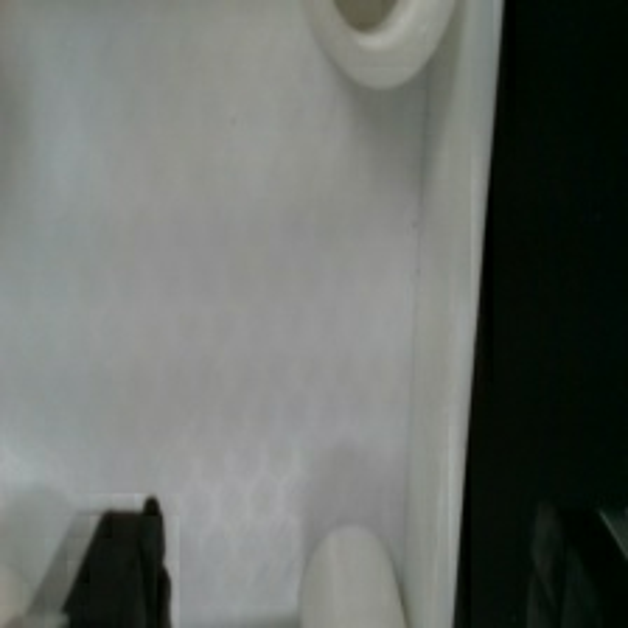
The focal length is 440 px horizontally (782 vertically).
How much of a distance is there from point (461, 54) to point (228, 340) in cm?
7.9

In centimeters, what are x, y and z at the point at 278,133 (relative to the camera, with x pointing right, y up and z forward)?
(-1.1, 2.7, 12.2)

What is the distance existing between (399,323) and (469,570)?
62mm

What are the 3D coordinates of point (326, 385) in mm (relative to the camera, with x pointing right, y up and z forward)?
(3, -14, 139)

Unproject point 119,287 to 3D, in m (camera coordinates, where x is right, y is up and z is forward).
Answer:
(-0.057, 0.003, 0.126)

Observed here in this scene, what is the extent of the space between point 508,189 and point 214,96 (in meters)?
0.087

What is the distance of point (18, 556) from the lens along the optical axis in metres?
0.139

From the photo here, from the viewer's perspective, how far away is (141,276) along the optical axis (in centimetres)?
12.6

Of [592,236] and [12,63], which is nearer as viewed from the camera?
[12,63]

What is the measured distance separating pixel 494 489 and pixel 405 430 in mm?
36

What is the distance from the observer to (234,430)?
139mm

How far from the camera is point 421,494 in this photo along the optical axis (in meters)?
0.141

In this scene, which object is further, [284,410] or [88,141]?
[284,410]

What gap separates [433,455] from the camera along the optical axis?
0.134 m

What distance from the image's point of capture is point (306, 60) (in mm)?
119

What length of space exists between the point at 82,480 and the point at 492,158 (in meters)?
0.135

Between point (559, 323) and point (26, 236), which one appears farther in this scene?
point (559, 323)

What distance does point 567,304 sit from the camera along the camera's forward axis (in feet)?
0.466

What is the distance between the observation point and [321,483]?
145mm

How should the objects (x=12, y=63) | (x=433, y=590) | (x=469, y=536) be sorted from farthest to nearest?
(x=469, y=536) > (x=433, y=590) > (x=12, y=63)

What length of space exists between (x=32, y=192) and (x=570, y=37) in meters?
0.150

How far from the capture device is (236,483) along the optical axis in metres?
0.142

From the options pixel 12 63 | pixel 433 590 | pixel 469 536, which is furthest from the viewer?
pixel 469 536
